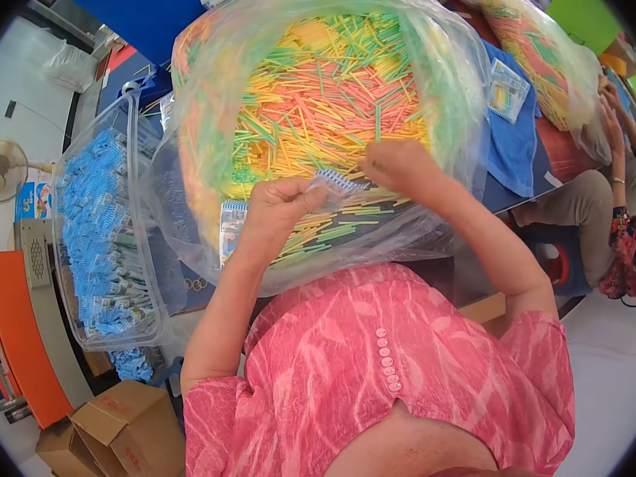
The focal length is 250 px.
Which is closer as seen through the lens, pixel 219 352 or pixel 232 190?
pixel 219 352

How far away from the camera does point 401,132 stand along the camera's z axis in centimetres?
35.7

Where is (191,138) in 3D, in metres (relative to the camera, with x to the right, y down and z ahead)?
(-0.200, -0.159, 0.328)

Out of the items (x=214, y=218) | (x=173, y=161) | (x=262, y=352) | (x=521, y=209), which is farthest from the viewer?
(x=521, y=209)

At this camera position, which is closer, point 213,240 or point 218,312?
point 218,312

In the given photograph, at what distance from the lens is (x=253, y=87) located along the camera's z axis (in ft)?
1.054

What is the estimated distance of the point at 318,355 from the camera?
0.224 meters

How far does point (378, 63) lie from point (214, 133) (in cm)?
29.5

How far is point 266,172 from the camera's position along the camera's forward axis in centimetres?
38.4

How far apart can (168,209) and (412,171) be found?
347mm

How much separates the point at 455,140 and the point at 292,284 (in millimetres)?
336

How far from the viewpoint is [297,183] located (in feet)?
0.874

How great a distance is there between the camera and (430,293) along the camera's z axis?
31.6cm

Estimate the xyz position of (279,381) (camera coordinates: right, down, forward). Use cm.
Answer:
(-3.5, 13.3, 19.8)

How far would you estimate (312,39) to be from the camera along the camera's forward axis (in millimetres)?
317

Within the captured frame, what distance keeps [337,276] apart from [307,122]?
0.800ft

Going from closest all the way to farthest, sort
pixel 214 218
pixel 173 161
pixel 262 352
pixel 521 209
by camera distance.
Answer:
pixel 262 352 < pixel 173 161 < pixel 214 218 < pixel 521 209

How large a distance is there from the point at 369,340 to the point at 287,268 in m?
0.166

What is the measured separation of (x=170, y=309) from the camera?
0.397 meters

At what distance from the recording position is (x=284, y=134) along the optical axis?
0.355m

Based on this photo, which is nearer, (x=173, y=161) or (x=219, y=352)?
(x=219, y=352)

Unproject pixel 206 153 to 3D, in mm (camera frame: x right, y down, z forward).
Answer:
(-169, -130, 330)

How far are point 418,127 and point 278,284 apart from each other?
33.3cm
